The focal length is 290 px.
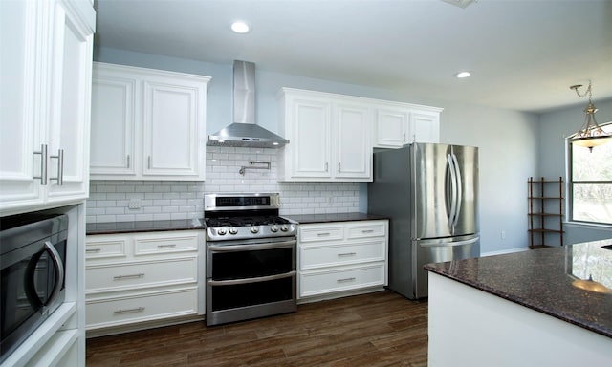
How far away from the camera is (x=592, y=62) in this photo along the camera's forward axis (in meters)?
3.17

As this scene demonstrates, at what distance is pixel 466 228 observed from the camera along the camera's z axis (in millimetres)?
3434

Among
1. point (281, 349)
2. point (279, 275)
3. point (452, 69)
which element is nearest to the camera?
point (281, 349)

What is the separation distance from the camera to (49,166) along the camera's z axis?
95 cm

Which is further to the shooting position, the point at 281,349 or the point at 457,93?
the point at 457,93

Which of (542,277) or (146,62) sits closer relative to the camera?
(542,277)

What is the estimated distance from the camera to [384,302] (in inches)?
124

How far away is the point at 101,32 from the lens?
2574 millimetres

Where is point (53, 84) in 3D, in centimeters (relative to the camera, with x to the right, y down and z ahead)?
(-86, -34, 100)

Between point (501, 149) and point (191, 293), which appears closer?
point (191, 293)

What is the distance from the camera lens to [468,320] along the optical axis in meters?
1.26

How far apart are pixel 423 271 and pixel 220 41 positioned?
311cm

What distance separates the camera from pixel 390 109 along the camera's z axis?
3.75 m

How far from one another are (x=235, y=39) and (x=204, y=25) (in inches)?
12.6

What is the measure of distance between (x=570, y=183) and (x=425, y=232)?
3837 mm

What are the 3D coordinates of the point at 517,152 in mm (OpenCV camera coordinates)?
(3808, -559, 5285)

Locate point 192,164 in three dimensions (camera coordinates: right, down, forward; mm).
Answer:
(-1096, -180, 2842)

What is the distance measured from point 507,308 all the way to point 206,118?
9.70 feet

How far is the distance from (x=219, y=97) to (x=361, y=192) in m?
2.17

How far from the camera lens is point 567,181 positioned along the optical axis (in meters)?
5.10

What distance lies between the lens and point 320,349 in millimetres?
2254

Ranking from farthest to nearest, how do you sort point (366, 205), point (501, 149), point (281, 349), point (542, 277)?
point (501, 149), point (366, 205), point (281, 349), point (542, 277)

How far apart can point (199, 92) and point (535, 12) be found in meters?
2.90
